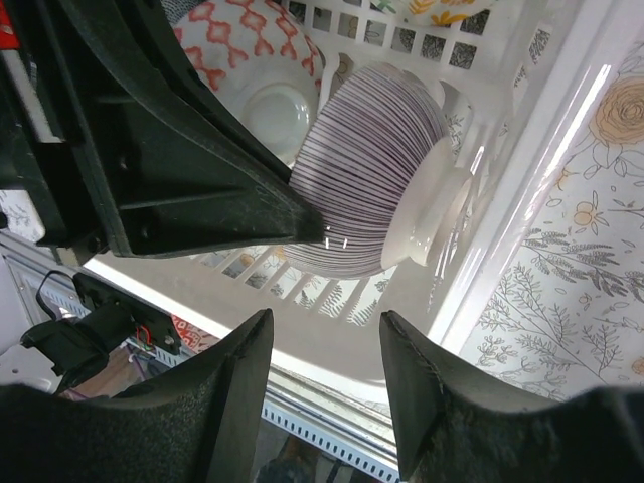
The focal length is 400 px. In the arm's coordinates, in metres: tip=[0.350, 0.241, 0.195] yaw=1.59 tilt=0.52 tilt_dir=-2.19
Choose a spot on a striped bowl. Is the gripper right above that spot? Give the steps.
Striped bowl: pixel (371, 191)
Where the gripper would land: (353, 254)
Error right in the picture ≈ 0.006 m
Error up in the picture ≈ 0.029 m
Picture right, in the arm's axes = (cos(yaw), sin(yaw)) = (cos(1.59), sin(1.59)) = (-0.019, 1.000)
Picture up, in the arm's axes = (-sin(yaw), cos(yaw)) = (-1.000, -0.019)
Move = error right × picture right + error up × picture up = 0.006 × (-0.019, 1.000) + 0.029 × (-1.000, -0.019) = (-0.029, 0.005) m
New position = tip + move = (0.350, 0.241) + (-0.029, 0.005) = (0.321, 0.246) m
Length of the move = √((-0.029)² + 0.005²) = 0.029 m
Lined up (within 0.02 m)? 0.029 ≥ 0.02, so no
